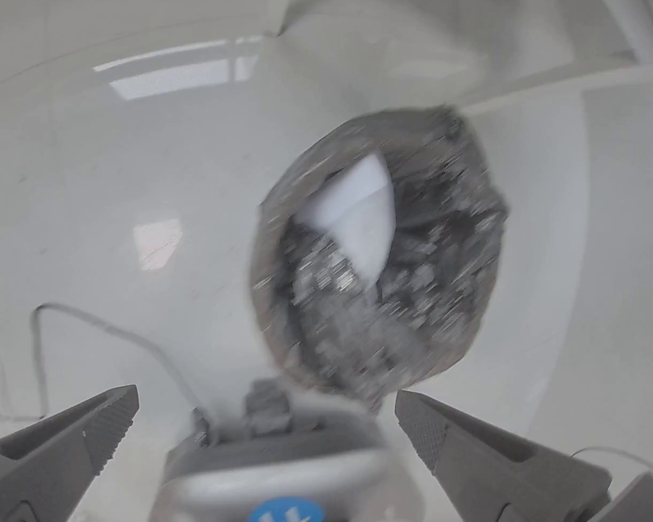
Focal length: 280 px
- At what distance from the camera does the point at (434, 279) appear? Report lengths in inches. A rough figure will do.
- I'd say 10 inches.
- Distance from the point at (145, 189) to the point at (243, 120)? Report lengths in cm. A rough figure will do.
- Straight line: 18 centimeters.
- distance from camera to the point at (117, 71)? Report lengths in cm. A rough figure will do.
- The depth is 29 centimeters.
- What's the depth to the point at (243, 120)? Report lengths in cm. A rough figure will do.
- The camera is 37 centimeters from the point at (243, 120).
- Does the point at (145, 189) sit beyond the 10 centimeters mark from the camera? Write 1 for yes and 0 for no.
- 1
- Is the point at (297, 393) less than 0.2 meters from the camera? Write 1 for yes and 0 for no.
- 0
